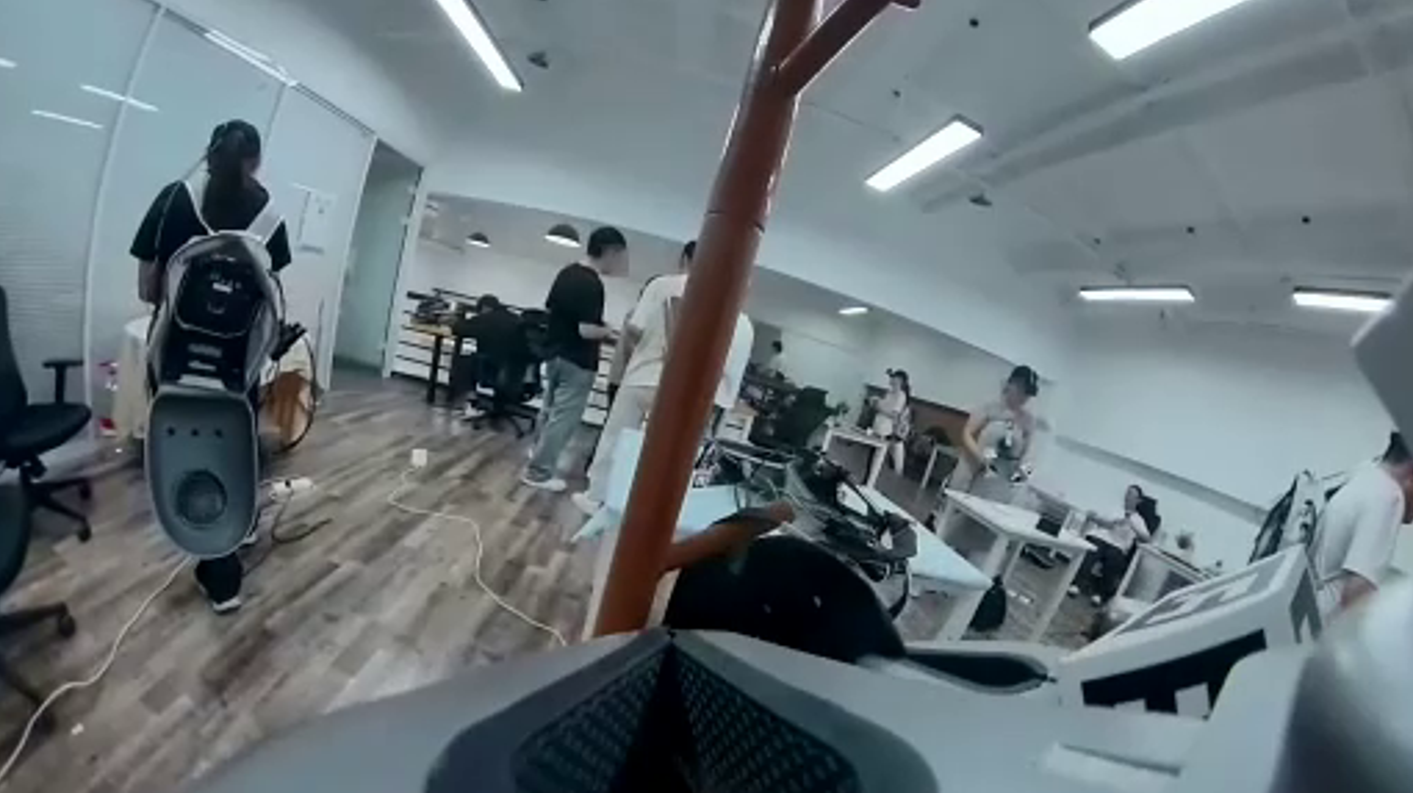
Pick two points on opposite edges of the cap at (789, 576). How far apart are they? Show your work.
True size ≈ 11.5 cm
Opposite edges: (669, 554), (876, 593)
Apparent size = √((876 − 669)² + (593 − 554)²) = 211 px
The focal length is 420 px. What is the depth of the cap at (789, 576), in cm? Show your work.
Distance = focal length × true size ÷ apparent size = 420 × 11.5 ÷ 211 = 22.9 cm
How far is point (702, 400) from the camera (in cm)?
21.7
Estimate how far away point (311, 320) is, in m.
2.827
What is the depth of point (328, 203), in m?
2.591
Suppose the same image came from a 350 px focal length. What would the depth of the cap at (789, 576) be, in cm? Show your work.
Distance = focal length × true size ÷ apparent size = 350 × 11.5 ÷ 211 = 19.1 cm
